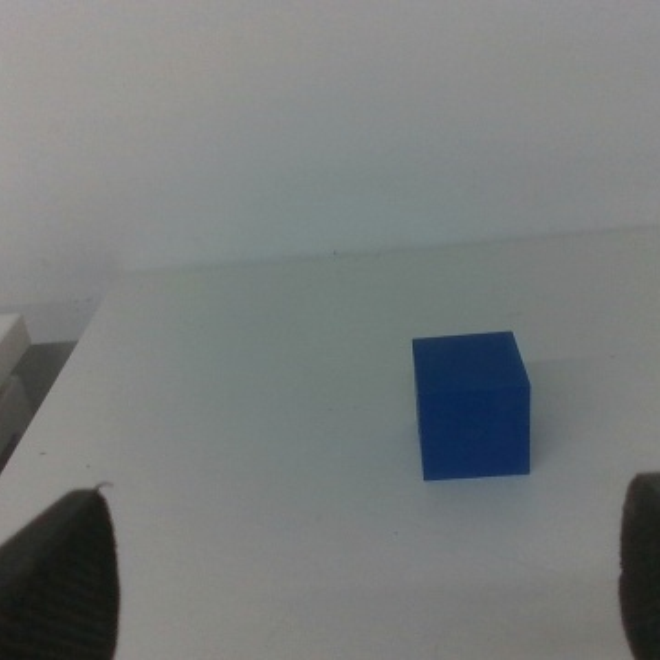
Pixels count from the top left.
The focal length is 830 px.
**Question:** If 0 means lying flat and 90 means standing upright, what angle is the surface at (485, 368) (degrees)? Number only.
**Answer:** 2

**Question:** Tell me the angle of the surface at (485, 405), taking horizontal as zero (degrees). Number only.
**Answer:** 87

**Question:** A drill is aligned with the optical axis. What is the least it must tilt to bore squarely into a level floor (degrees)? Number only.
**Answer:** 60

